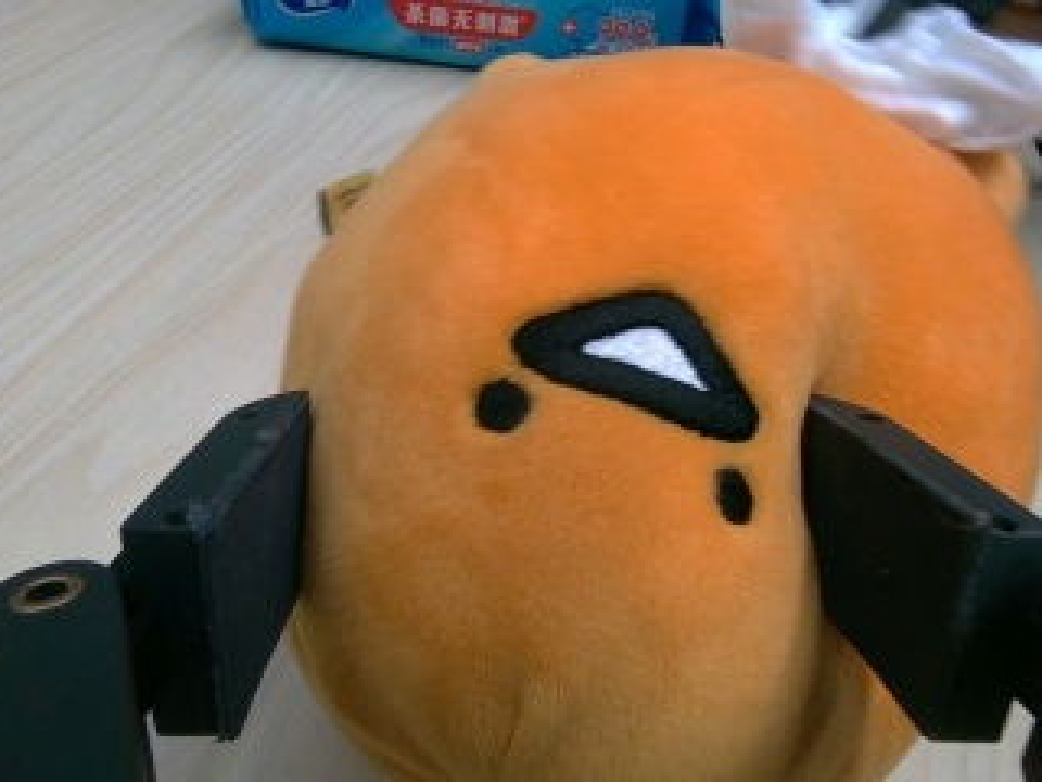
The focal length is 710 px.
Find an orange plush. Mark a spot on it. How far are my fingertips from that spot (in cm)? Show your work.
Where the fingertips would meet: pixel (545, 438), depth ≈ 11.4 cm
Orange plush: pixel (665, 249), depth ≈ 8.0 cm
Forward = object depth - fingertip depth = 8.0 - 11.4 = -3.4 cm
Right of the fingertips ≈ 1.1 cm
Down from the fingertips ≈ -2.3 cm
Total distance = sqrt(forward^2 + right^2 + down^2) = sqrt((-3.4)^2 + 1.1^2 + (-2.3)^2) = 4.2 cm
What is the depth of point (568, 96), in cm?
9.4
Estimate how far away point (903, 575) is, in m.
0.069
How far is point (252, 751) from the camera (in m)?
0.129
